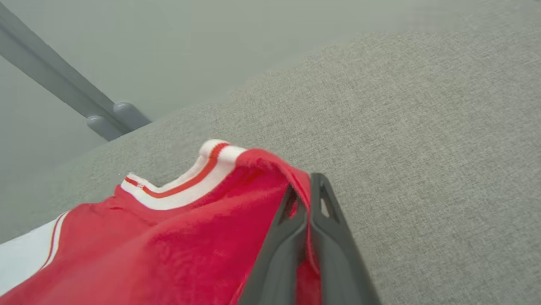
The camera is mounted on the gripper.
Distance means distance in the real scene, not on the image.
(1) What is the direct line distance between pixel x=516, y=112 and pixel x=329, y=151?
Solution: Roughly 13.1 cm.
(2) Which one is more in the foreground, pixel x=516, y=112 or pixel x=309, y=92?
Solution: Pixel x=516, y=112.
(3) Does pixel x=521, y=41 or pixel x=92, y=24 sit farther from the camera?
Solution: Pixel x=92, y=24.
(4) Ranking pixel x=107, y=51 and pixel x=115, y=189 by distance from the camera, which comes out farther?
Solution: Pixel x=107, y=51.
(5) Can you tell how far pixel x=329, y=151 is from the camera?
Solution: Roughly 20.1 cm.
